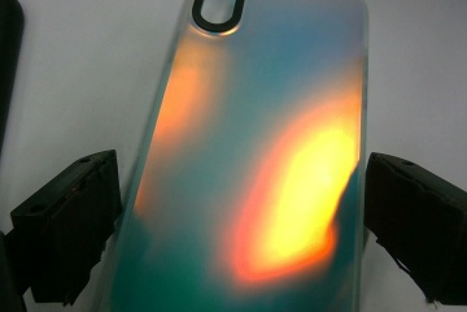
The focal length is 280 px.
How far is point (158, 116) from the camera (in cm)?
10.7
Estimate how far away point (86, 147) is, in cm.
10.4
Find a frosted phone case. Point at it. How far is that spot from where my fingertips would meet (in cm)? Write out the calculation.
Where the fingertips would meet: pixel (238, 174), depth ≈ 11.4 cm
Frosted phone case: pixel (239, 237), depth ≈ 8.3 cm
Ahead = object depth − fingertip depth = 8.3 − 11.4 = -3.1 cm
Right of the fingertips ≈ -0.2 cm
Down from the fingertips ≈ 1.6 cm
Total distance = √(ahead² + right² + down²) = √((-3.1)² + (-0.2)² + 1.6²) = 3.5 cm
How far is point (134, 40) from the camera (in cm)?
11.9
